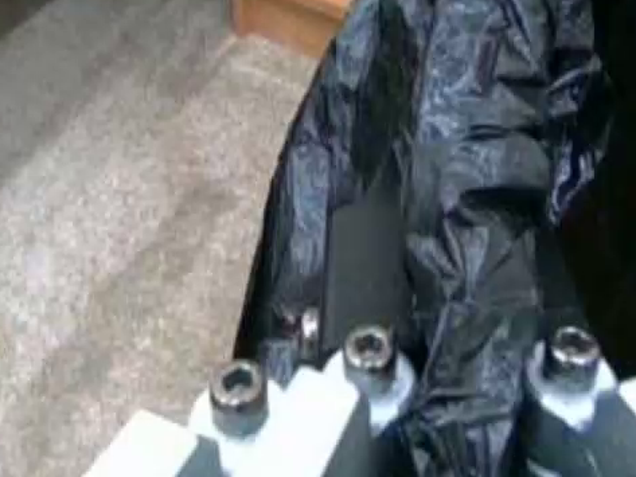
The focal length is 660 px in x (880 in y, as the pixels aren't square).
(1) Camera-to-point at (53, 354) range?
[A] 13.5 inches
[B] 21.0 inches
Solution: [B]
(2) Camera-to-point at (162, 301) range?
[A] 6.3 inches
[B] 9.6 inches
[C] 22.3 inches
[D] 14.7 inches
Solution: [C]
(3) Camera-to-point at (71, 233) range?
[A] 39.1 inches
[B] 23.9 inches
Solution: [B]
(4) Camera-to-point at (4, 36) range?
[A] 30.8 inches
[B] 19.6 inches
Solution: [A]
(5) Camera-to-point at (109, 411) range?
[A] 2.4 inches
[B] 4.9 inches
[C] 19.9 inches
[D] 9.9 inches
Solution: [C]
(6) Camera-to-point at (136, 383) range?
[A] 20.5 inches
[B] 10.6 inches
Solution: [A]
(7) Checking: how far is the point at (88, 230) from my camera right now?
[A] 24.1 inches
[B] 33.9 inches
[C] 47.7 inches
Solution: [A]
